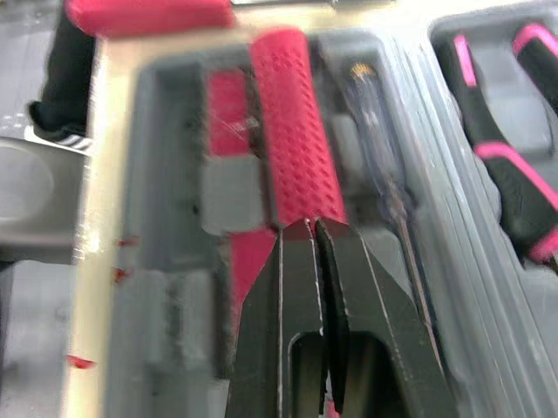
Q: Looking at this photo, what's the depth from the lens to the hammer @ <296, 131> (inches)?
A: 4.9 in, roughly.
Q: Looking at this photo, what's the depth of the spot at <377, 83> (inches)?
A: 5.5 in, roughly.
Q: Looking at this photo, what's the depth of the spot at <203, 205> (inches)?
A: 5.0 in, roughly.
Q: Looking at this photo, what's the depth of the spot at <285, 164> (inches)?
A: 4.8 in, roughly.
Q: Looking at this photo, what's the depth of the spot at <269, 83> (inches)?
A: 5.3 in, roughly.
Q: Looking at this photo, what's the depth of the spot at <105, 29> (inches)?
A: 7.5 in, roughly.
